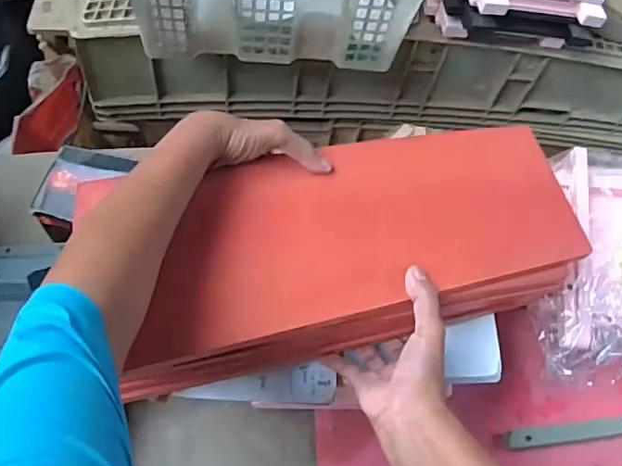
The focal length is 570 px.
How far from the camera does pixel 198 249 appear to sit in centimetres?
41.8

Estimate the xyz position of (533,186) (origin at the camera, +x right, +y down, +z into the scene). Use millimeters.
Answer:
(209, -46, 513)

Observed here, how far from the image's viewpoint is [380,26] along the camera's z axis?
1.952 ft

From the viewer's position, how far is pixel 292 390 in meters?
0.504

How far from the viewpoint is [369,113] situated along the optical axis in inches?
34.50

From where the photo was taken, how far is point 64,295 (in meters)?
0.287

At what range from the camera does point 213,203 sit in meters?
0.439

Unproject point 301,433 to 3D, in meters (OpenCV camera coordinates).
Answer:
(-0.017, 0.210, 0.582)

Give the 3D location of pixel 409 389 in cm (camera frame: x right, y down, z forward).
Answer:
(6.6, 10.8, 38.1)

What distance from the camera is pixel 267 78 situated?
804 mm

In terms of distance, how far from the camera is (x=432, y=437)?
35.9cm

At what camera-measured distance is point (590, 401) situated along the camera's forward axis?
1.900 feet

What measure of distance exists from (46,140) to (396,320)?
90.8 cm
